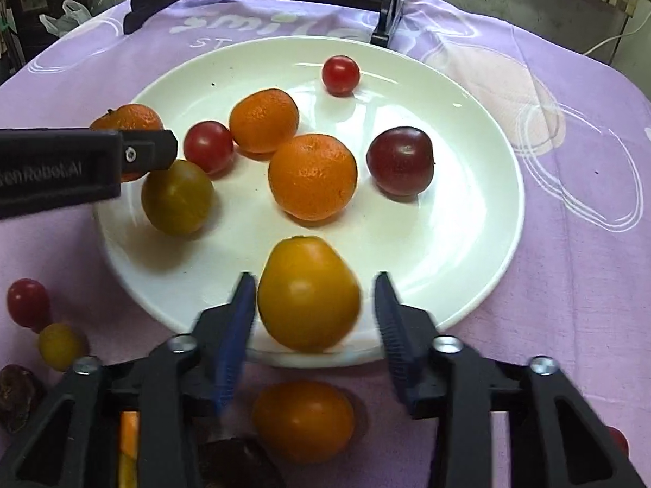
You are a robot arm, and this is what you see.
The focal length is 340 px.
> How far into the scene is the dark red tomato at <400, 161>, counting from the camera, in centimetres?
The camera is 17.2cm from the dark red tomato at <400, 161>.
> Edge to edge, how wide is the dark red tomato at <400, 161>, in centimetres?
Somewhere near 3.6cm.
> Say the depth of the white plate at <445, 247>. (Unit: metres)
The depth is 0.169m.
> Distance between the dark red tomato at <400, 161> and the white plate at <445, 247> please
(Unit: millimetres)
About 52mm, straight-line.
